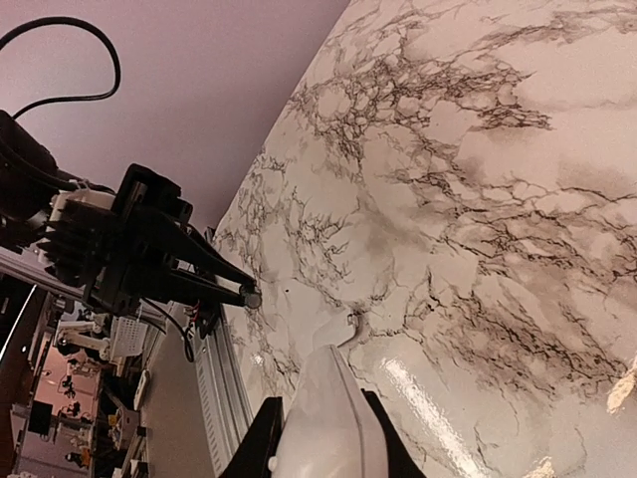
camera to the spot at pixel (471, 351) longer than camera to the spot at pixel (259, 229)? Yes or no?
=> no
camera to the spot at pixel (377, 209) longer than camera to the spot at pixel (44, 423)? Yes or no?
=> no
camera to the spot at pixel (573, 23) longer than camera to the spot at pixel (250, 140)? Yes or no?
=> no
